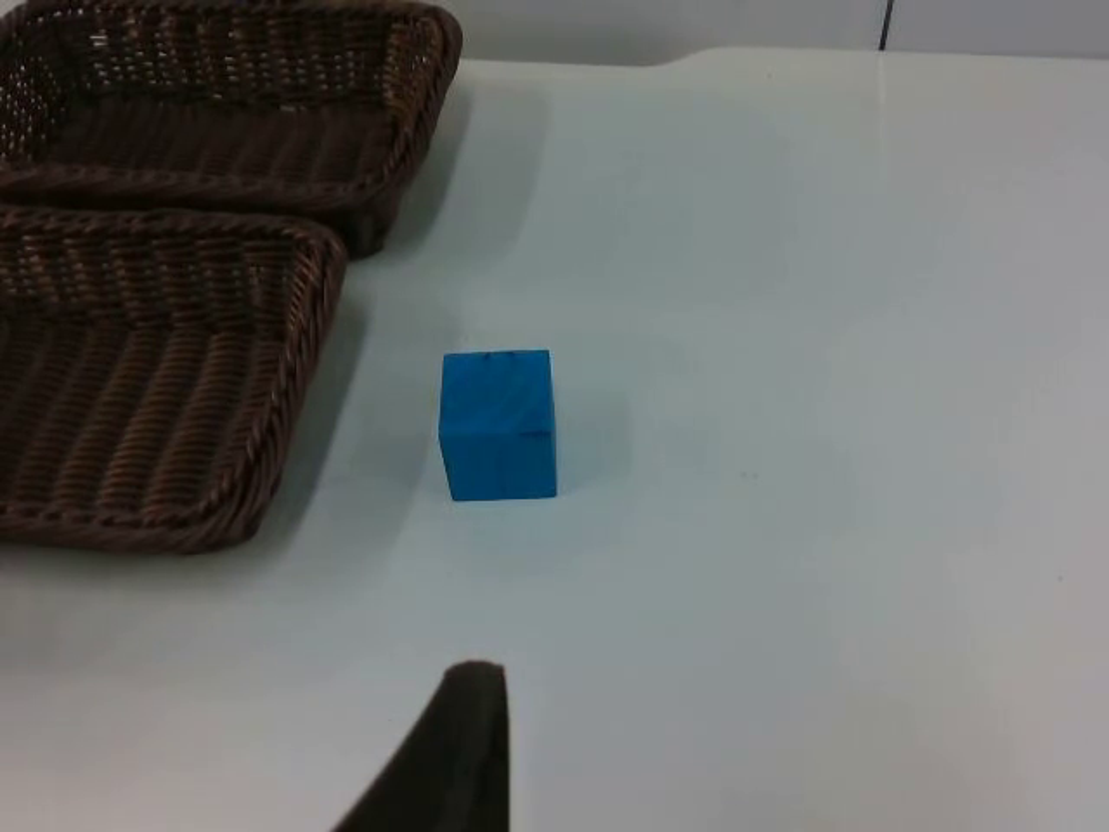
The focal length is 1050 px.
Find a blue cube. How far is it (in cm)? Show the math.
Position in the image: (498, 397)
Edges: (494, 352), (499, 497)
Size in the image = √((499 - 494)² + (497 - 352)²) = 145 px
Actual size ≈ 6.6 cm
Distance from the camera = focal length × actual size / size in the image = 1050 × 6.6 / 145 = 47.8 cm
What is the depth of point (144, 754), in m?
0.416
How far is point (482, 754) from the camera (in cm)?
9.3
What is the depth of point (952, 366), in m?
0.524
